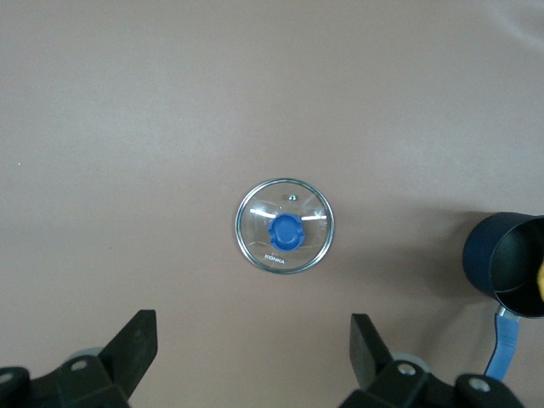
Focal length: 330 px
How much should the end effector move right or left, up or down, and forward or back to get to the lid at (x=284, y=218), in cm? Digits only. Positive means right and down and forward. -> (2.5, -1.2, 36.6)
